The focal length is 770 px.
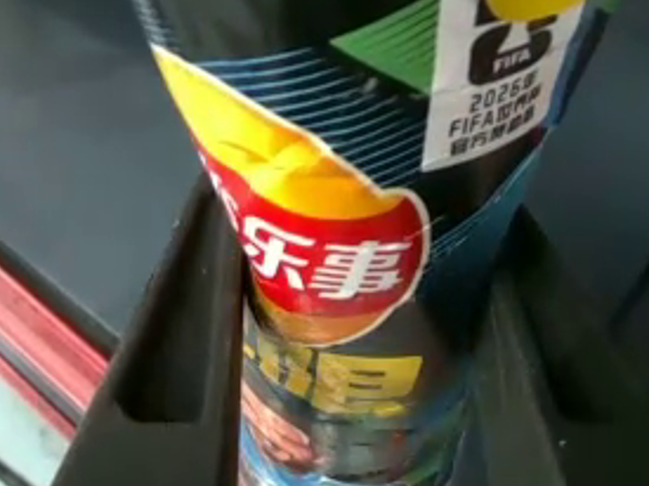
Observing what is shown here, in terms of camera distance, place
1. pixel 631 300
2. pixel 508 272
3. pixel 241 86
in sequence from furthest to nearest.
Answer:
1. pixel 631 300
2. pixel 508 272
3. pixel 241 86

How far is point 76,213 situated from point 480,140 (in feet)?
1.053

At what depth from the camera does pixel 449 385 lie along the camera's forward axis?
11.7 centimetres

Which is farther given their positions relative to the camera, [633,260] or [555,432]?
[633,260]

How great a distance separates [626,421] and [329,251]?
3.6 cm

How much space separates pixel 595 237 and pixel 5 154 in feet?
0.946

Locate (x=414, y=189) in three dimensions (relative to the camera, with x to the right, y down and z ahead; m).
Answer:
(0.009, -0.005, 0.078)

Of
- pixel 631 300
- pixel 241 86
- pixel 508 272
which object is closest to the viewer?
pixel 241 86

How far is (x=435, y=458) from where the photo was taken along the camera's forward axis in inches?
5.29

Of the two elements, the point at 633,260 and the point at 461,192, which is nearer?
the point at 461,192

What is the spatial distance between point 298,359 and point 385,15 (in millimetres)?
58

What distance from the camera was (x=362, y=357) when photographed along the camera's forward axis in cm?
10.3

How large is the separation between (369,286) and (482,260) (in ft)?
0.051

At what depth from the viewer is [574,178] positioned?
1.146 feet

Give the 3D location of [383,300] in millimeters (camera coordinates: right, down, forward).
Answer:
(7, 7, 93)

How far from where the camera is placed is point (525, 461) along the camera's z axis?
0.293 feet

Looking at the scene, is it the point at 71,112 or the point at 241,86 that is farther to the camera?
the point at 71,112

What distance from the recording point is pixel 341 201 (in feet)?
0.259

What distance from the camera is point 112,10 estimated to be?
44.8 centimetres

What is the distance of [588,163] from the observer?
351 mm

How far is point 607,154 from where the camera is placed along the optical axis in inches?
13.79

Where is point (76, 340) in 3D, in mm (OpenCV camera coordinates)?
(-106, 42, 328)
